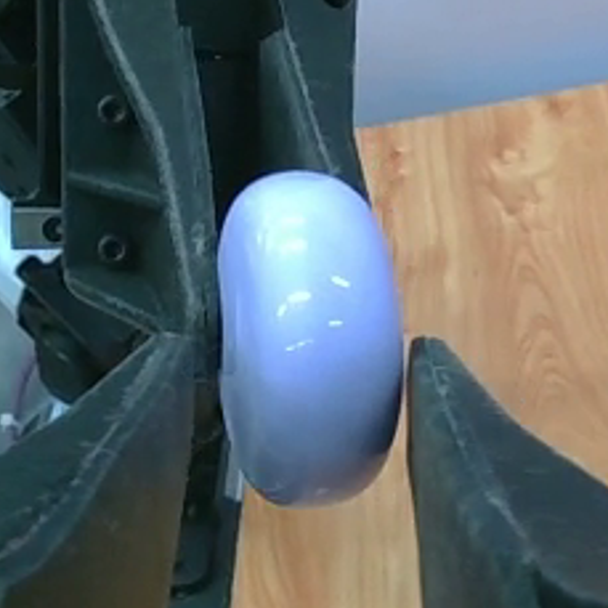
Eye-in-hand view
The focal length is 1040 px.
Operator: Quick one: is the purple earbud at pixel (x=311, y=319) under 10 mm wide? (yes/no)
Robot: no
Operator: Where along the depth axis is the purple earbud at pixel (x=311, y=319), counting from the camera?
Robot: From where the picture was taken, the purple earbud at pixel (x=311, y=319) is about 133 mm away.
Operator: I'd like the real length of the purple earbud at pixel (x=311, y=319), please.
Robot: The length of the purple earbud at pixel (x=311, y=319) is about 45 mm.
